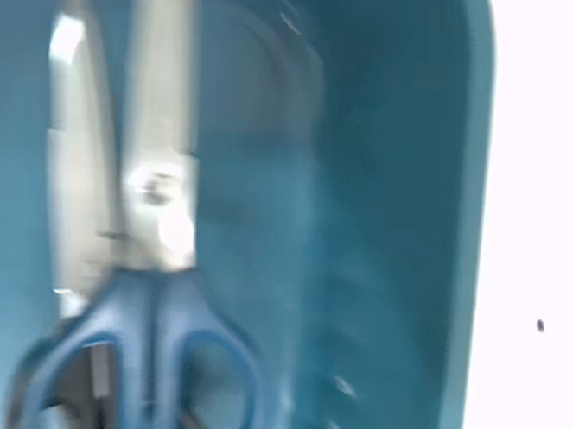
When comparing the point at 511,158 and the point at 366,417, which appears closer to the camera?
the point at 366,417

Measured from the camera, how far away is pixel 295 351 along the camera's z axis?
203mm

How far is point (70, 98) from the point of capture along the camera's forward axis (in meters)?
0.175

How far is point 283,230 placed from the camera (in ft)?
0.659

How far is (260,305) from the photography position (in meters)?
0.200

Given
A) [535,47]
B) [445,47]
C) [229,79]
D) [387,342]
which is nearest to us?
[445,47]

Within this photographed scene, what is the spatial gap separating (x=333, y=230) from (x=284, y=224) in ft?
0.050

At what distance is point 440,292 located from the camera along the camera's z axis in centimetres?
15.3

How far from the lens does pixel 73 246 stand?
17.7 centimetres

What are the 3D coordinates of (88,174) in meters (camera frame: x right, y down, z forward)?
(-0.063, -0.012, 0.178)

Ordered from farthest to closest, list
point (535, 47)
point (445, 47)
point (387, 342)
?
point (535, 47) → point (387, 342) → point (445, 47)

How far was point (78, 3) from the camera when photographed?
174 mm

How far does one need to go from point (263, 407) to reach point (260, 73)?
99 millimetres

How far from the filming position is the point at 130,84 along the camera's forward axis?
0.585 ft

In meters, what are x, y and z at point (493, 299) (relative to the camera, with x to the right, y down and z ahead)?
(0.065, 0.027, 0.231)

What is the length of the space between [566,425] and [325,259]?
10.7cm

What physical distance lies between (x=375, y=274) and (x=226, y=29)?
0.084 metres

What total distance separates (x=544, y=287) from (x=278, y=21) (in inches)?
4.92

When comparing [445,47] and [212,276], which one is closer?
[445,47]

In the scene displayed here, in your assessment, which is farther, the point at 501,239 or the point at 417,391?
the point at 501,239

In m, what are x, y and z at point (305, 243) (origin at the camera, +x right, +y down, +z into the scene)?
(0.004, 0.009, 0.201)

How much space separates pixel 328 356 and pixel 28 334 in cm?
9.6

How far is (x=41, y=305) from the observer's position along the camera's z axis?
0.578 feet
